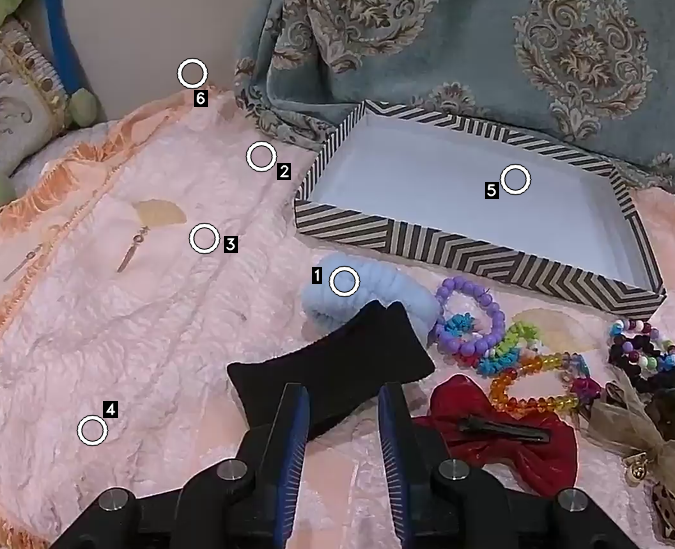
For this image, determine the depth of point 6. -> Approx. 0.573 metres
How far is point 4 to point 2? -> Approx. 0.333 metres
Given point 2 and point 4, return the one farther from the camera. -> Point 2
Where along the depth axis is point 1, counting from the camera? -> Approx. 0.240 metres
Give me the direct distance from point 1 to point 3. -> Approx. 0.159 metres
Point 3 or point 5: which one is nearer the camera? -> Point 3
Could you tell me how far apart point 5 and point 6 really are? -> Approx. 0.532 metres
